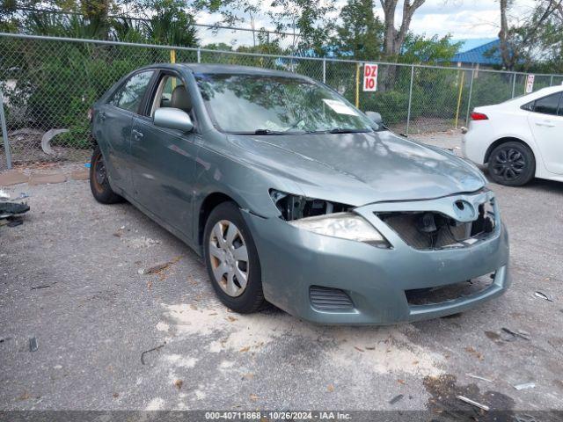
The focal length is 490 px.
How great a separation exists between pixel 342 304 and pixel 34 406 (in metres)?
1.67

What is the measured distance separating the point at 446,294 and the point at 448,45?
18.9m

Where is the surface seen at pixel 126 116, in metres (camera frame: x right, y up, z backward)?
(-1.51, 0.92, -4.75)

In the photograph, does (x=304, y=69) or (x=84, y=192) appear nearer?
(x=84, y=192)

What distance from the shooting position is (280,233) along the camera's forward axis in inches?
108

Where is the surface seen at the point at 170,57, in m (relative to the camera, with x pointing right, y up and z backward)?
(-2.03, 2.80, -8.89)

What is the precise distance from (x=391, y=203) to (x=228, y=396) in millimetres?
1361

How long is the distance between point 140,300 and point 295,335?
47.3 inches

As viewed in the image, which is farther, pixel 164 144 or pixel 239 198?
pixel 164 144

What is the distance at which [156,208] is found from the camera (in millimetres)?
4238

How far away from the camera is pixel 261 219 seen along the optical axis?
112 inches

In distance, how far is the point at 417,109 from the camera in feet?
43.3

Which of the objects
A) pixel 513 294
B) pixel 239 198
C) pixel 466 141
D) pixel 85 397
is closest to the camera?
pixel 85 397

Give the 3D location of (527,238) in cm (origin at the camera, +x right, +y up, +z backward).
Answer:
(263, -30, -522)

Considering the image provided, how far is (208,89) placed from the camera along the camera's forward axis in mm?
3877

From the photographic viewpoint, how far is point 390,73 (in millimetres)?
12711

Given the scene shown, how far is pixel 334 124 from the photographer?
4.11 meters

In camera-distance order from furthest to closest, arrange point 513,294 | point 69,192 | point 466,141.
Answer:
point 466,141 → point 69,192 → point 513,294

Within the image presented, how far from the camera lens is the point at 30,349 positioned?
290 centimetres

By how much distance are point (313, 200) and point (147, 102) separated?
2418 mm

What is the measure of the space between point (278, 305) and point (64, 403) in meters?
1.23

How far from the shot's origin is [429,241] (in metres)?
2.88

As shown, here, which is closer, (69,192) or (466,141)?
(69,192)
